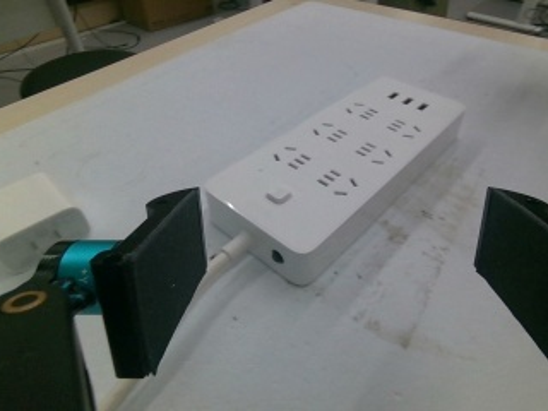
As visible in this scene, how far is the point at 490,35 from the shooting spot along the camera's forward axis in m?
0.526

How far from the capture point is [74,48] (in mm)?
2002

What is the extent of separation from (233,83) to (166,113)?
90 mm

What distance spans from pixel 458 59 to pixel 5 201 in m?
0.493

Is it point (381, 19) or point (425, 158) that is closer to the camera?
point (425, 158)

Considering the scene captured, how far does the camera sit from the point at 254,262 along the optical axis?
0.731ft

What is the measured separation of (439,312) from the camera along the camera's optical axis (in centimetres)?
19.2

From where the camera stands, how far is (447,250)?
0.223m

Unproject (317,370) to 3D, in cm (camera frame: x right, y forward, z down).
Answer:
(2.1, 17.3, 7.8)

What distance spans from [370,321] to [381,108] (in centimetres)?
18.3

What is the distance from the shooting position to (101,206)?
266 mm

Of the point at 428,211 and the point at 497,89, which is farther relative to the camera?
the point at 497,89

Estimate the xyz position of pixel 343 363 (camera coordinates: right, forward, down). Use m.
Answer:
(0.033, 0.174, 0.076)

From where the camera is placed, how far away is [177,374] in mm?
175

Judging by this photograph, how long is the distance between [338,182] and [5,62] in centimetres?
293.5

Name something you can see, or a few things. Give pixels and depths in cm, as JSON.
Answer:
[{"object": "strip", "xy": [339, 172], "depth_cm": 23.9}, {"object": "charger", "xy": [26, 218], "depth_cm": 22.8}]

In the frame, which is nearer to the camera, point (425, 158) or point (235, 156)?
point (425, 158)

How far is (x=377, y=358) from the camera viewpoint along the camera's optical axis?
175mm
